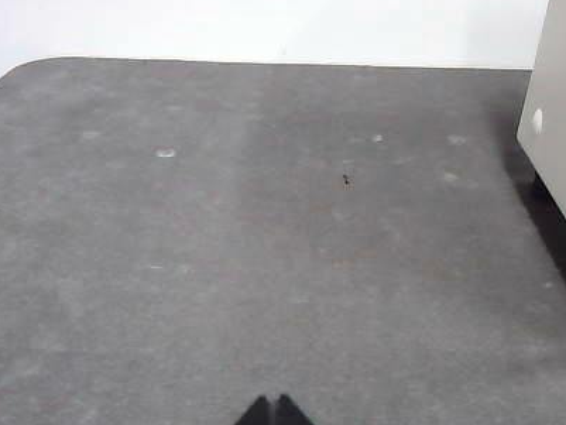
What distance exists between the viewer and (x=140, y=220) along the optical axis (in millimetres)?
416

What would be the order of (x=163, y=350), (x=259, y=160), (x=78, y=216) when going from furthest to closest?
(x=259, y=160) > (x=78, y=216) > (x=163, y=350)

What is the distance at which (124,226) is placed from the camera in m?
0.408

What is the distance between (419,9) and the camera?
26.63 inches

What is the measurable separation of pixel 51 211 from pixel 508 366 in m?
0.298

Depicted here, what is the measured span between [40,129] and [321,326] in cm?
34.2

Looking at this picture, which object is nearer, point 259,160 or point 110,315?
point 110,315

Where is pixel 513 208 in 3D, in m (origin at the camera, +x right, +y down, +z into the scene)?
(0.156, -0.003, 0.439)

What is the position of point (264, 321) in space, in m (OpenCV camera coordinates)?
(-0.010, 0.056, 0.329)

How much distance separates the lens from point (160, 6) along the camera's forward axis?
2.234ft

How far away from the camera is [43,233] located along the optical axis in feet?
1.311

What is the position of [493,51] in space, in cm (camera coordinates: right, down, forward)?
(22.1, -16.9, 69.5)

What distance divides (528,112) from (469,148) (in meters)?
0.089

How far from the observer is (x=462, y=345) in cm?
31.5

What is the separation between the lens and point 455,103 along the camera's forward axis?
0.614 meters

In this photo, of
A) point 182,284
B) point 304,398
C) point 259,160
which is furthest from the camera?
point 259,160

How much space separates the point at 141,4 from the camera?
2.233 feet

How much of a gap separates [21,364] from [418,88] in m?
0.482

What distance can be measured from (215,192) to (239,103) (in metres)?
0.178

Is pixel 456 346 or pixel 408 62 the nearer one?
pixel 456 346

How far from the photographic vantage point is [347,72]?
2.271ft

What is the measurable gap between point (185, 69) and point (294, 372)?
472 millimetres
